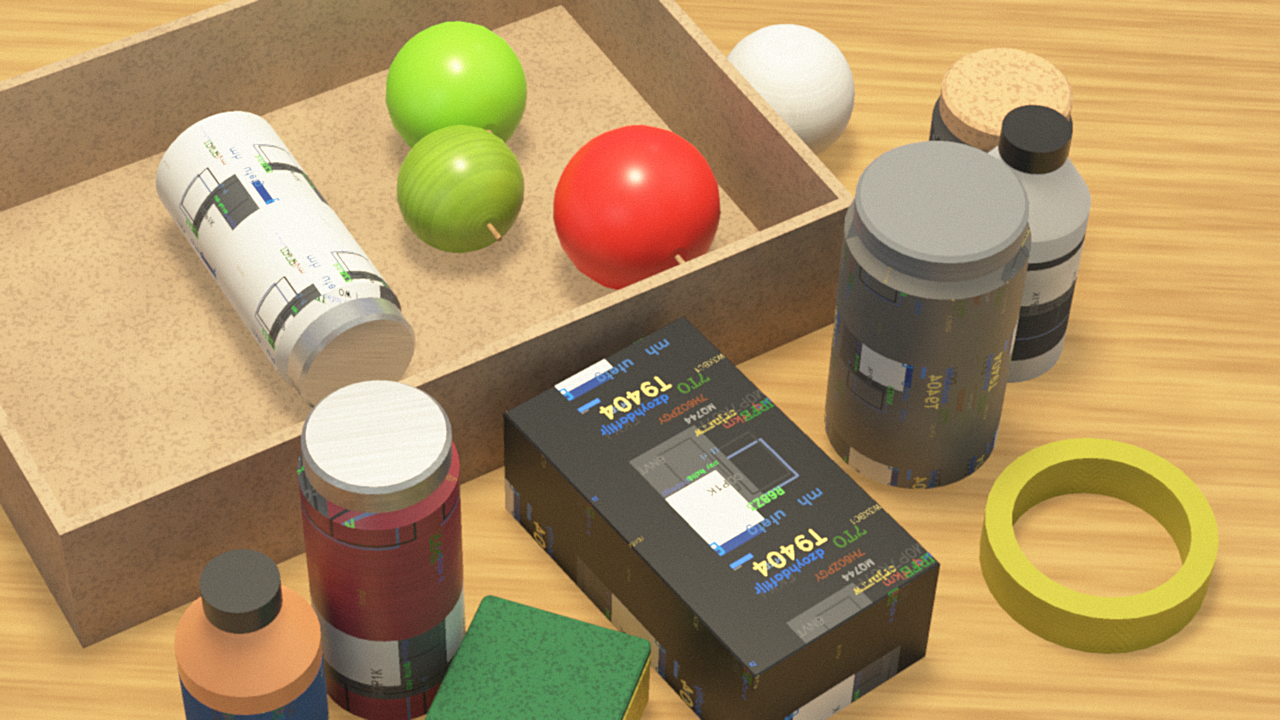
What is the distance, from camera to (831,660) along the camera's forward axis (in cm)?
112.4

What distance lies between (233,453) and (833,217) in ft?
0.950

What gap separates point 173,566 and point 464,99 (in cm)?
28.0

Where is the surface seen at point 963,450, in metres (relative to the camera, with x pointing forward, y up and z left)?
(1.220, -0.039, -0.140)

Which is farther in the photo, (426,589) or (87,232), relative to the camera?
(87,232)

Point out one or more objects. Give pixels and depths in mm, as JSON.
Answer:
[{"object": "bottle", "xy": [250, 646], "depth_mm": 1055}, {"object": "jar", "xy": [283, 257], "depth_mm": 1239}]

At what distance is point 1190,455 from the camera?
125.7 cm

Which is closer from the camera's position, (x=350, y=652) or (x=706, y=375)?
(x=350, y=652)

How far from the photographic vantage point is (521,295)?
1.310 metres

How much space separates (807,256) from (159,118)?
32.6 centimetres

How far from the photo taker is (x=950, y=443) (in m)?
1.213

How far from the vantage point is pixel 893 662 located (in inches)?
45.74

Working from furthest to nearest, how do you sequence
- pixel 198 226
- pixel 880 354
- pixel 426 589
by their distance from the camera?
pixel 198 226 > pixel 880 354 > pixel 426 589

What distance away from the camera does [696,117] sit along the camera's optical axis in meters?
1.356

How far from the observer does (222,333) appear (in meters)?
1.289

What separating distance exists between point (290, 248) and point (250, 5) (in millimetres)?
155

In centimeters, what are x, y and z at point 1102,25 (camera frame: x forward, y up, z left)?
(145.2, 17.2, -23.8)

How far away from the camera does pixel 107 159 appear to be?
135.3cm
